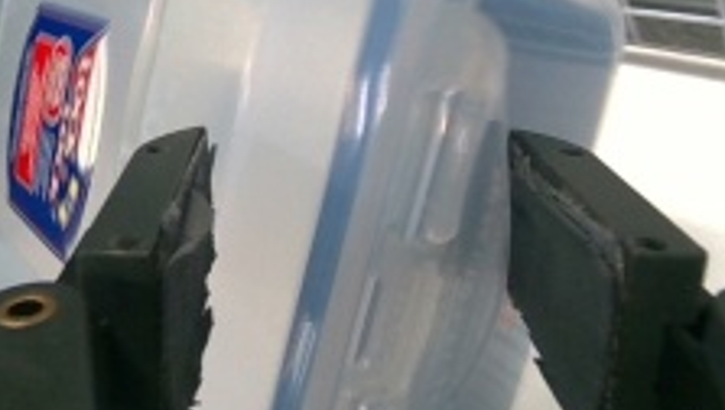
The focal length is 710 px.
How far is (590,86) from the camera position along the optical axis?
0.14 m

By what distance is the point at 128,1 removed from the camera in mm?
171

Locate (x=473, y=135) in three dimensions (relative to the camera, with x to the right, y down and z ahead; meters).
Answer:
(0.016, -0.011, 0.107)

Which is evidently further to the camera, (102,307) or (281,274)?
(281,274)

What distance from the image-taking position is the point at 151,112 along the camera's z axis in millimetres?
165

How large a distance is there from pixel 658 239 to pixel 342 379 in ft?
0.15

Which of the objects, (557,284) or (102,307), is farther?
(557,284)

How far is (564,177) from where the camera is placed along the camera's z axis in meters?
0.09

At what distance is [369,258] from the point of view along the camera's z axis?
97mm

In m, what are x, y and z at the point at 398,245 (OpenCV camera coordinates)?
(0.005, 0.005, 0.099)

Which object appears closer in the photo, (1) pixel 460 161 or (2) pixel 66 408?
(2) pixel 66 408

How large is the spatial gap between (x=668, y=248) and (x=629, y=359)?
12mm

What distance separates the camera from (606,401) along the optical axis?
0.08 metres

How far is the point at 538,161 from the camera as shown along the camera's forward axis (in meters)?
0.10

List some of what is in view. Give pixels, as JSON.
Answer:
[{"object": "container", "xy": [261, 1]}]

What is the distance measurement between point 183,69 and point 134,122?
22 mm

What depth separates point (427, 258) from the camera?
10.7 centimetres
